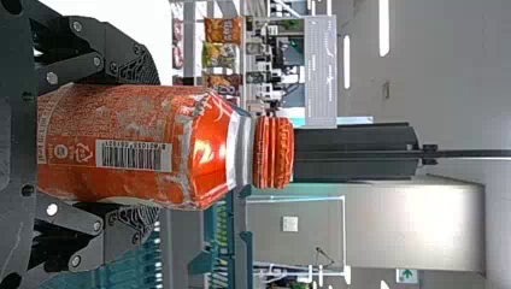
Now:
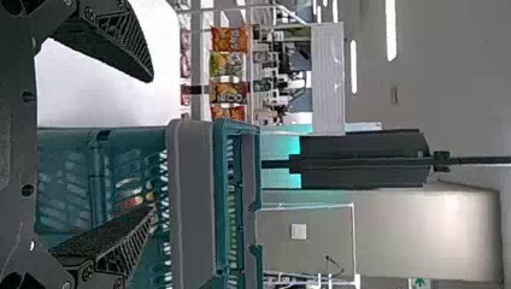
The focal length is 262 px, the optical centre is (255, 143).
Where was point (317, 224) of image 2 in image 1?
[308, 217]
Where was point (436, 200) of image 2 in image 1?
[424, 193]
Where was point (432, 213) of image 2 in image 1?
[420, 206]
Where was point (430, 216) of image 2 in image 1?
[418, 208]
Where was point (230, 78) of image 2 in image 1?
[223, 70]
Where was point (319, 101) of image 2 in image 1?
[312, 94]
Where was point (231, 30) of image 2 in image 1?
[225, 21]
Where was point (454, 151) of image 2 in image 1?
[443, 145]
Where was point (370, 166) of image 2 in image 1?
[361, 159]
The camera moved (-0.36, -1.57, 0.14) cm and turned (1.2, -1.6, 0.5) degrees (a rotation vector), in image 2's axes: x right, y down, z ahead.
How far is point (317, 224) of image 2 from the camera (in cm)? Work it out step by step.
In image 1: (308, 217)
Lens distortion: small
With the camera's turn undone = (308, 217) rotated by (-1.2, 1.6, -0.5) degrees = (317, 223)
Parallax in y = 223 - 224 = -1 px, too small to triangulate
Estimated depth ~ 222.5 cm
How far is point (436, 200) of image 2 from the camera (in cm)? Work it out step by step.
In image 1: (424, 193)
Lens distortion: small
With the camera's turn undone = (424, 193) rotated by (-1.2, 1.6, -0.5) degrees = (436, 198)
Parallax in y = 198 - 200 = -2 px, too small to triangulate
Estimated depth ~ 208.7 cm
